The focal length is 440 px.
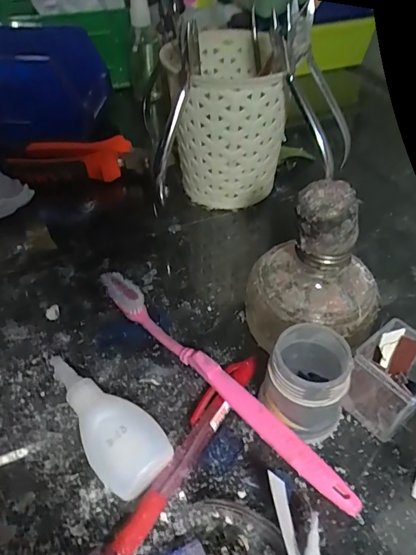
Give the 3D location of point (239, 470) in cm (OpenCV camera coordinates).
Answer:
(1.6, 9.7, 22.1)

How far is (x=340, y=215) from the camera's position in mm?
211

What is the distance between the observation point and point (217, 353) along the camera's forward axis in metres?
0.268

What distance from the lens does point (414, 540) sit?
19.9 centimetres

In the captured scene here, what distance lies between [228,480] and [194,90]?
244 millimetres

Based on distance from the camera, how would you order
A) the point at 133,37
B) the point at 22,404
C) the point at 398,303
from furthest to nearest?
the point at 133,37 > the point at 398,303 > the point at 22,404

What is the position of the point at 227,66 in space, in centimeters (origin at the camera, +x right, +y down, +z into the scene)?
(1.7, -17.9, 37.2)

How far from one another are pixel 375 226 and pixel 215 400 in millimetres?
208

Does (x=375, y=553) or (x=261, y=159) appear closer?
(x=375, y=553)

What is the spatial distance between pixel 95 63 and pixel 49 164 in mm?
166

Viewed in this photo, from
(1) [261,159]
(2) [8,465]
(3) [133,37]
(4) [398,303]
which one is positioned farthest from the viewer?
(3) [133,37]

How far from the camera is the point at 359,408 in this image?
24.3cm

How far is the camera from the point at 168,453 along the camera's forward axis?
21.4 centimetres

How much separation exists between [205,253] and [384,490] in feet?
0.754

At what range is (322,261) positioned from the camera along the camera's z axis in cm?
23.2

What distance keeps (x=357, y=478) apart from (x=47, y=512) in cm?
15.2

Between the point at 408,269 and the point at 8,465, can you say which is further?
the point at 408,269

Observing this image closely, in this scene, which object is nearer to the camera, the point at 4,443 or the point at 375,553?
the point at 375,553

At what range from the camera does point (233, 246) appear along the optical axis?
1.297 feet

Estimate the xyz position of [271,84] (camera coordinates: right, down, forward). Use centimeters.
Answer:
(4.3, -13.1, 29.8)

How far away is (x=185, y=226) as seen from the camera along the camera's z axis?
14.16 inches

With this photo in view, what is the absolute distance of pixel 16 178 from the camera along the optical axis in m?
0.390

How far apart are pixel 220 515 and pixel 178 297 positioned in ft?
0.460
